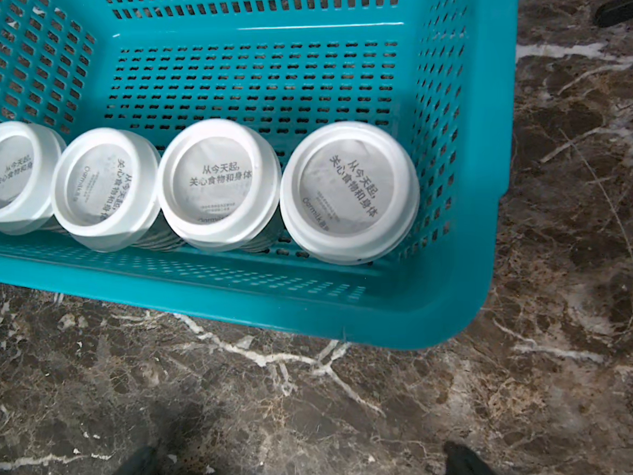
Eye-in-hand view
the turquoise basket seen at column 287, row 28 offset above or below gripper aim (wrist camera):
up by 11 cm
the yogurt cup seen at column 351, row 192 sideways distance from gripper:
right by 3 cm
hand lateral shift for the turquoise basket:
left by 1 cm
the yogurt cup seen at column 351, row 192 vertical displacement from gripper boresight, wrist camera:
up by 3 cm
